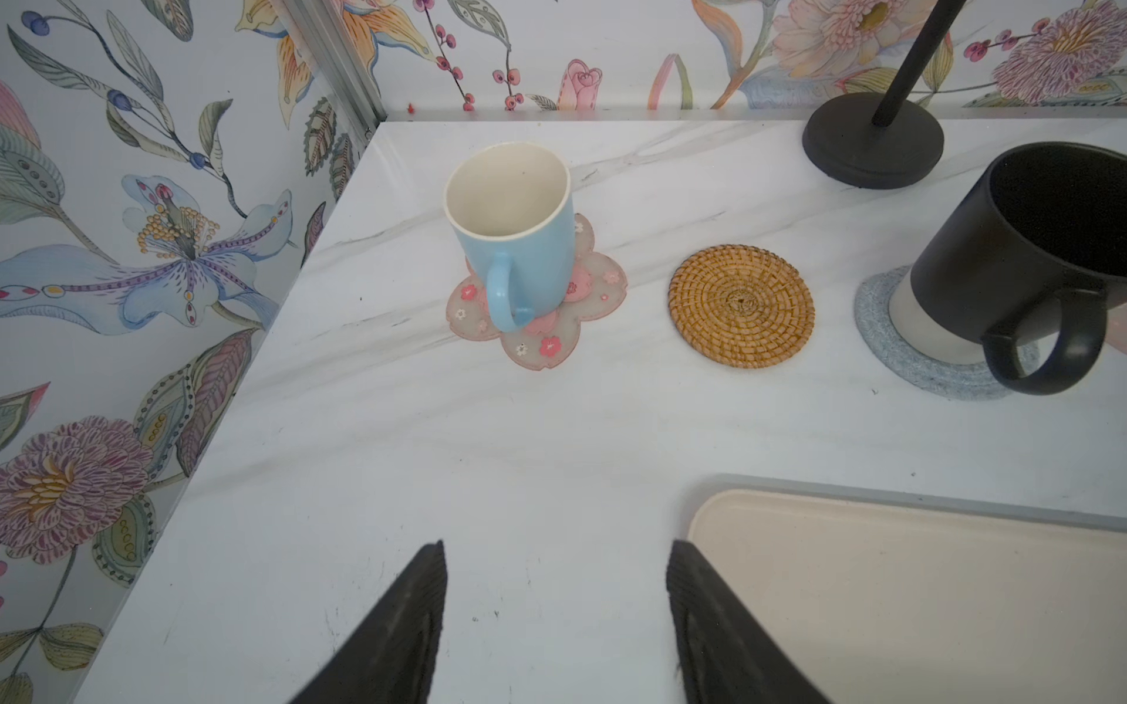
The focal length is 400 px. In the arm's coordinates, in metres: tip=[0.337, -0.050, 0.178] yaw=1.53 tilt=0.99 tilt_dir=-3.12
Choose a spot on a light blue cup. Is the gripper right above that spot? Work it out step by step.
Light blue cup: pixel (518, 243)
Spot straight below the gripper: (583, 580)
Error right in the image ~ -0.028 m
Error up in the image ~ 0.163 m
Image right, in the arm's axes = (cos(yaw), sin(yaw)) = (cos(1.53), sin(1.53)) = (0.041, 0.999)
Image up, in the arm's axes = (-sin(yaw), cos(yaw)) = (-0.999, 0.041)
Move = error right * image right + error up * image up = -0.028 * (0.041, 0.999) + 0.163 * (-0.999, 0.041) = (-0.164, -0.021) m
New position = tip + move = (0.337, -0.050) + (-0.164, -0.021) = (0.173, -0.071) m
Length of the move = sqrt((-0.164)**2 + (-0.021)**2) = 0.165 m
Lined up (within 0.02 m)? 0.165 >= 0.02, so no
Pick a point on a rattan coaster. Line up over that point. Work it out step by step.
Rattan coaster: pixel (742, 305)
Spot straight below the gripper: (583, 580)
Error right in the image ~ 0.132 m
Error up in the image ~ 0.174 m
Image right, in the arm's axes = (cos(yaw), sin(yaw)) = (cos(1.53), sin(1.53)) = (0.041, 0.999)
Image up, in the arm's axes = (-sin(yaw), cos(yaw)) = (-0.999, 0.041)
Move = error right * image right + error up * image up = 0.132 * (0.041, 0.999) + 0.174 * (-0.999, 0.041) = (-0.168, 0.139) m
New position = tip + move = (0.337, -0.050) + (-0.168, 0.139) = (0.169, 0.089) m
Length of the move = sqrt((-0.168)**2 + 0.139**2) = 0.218 m
Lined up before moving (within 0.02 m)? 0.218 >= 0.02, so no
